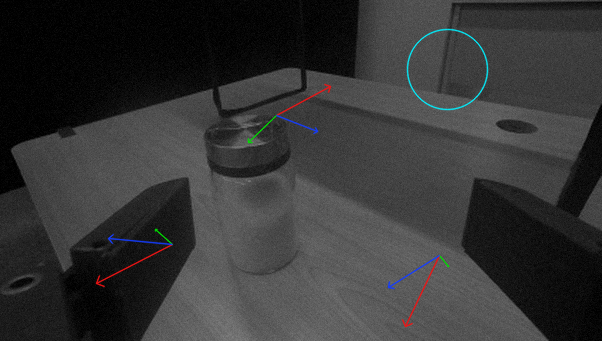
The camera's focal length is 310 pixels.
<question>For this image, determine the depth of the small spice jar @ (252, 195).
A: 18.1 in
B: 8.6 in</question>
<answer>B</answer>
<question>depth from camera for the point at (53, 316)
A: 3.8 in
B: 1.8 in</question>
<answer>B</answer>
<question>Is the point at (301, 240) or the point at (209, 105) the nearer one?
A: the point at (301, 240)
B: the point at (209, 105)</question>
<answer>A</answer>
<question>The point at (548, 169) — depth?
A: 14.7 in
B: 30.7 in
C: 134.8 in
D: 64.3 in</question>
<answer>A</answer>
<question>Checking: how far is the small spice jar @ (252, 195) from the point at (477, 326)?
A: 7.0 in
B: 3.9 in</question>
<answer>A</answer>
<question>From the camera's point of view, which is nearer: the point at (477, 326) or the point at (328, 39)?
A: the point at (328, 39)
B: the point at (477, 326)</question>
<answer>B</answer>
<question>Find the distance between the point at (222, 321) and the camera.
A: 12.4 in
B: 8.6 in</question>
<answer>B</answer>
